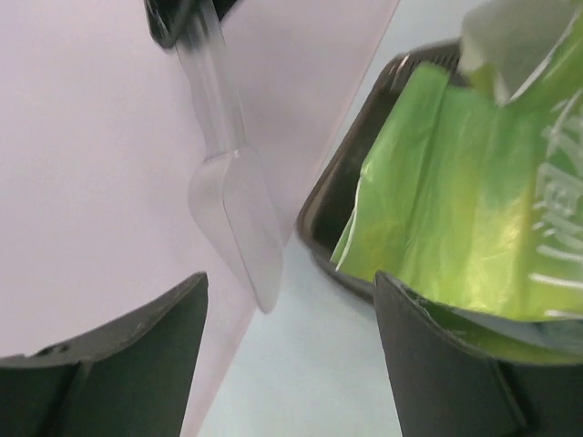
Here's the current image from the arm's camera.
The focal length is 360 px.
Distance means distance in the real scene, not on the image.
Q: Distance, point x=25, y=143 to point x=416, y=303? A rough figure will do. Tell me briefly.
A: As the crow flies, point x=25, y=143 to point x=416, y=303 is 528 mm.
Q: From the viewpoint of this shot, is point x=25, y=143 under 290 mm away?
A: No
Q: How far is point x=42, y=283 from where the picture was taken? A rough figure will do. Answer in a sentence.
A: From the viewpoint of this photo, point x=42, y=283 is 499 mm away.
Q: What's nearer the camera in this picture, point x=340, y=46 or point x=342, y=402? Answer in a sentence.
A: Out of point x=340, y=46 and point x=342, y=402, closest to the camera is point x=342, y=402.
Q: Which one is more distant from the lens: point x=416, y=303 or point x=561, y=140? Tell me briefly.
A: For point x=416, y=303 versus point x=561, y=140, the deeper object is point x=561, y=140.
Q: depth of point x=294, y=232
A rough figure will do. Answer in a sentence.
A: From the viewpoint of this photo, point x=294, y=232 is 679 mm away.
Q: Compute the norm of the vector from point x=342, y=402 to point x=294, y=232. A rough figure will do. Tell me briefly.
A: Between point x=342, y=402 and point x=294, y=232, the distance is 311 mm.
